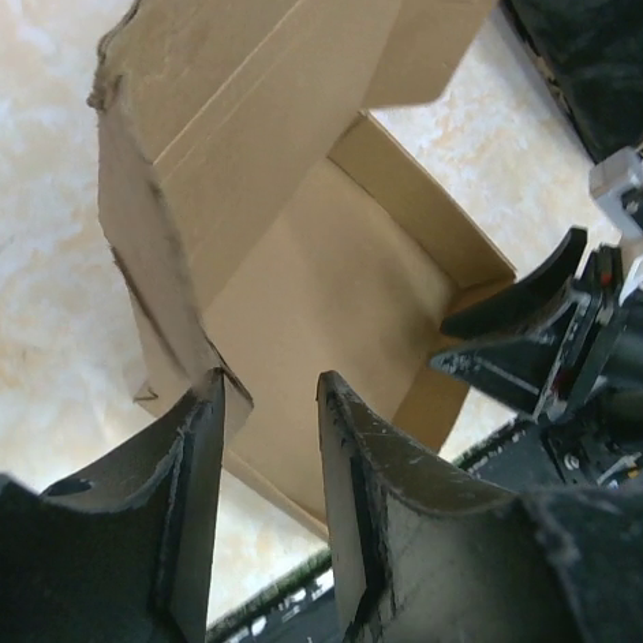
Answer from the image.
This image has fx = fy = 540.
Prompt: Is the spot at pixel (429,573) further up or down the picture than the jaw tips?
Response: down

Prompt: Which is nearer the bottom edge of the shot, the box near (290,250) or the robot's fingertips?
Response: the robot's fingertips

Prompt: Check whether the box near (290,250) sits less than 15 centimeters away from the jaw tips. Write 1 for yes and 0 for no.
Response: 0

